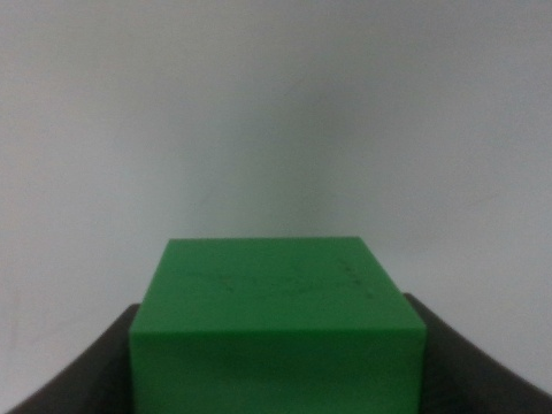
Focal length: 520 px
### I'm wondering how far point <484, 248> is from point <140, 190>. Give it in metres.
0.110

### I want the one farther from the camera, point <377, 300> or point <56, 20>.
point <56, 20>

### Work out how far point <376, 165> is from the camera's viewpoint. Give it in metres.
0.160

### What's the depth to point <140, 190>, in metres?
0.156

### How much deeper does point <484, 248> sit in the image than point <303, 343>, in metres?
0.078

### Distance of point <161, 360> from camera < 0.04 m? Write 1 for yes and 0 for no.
0

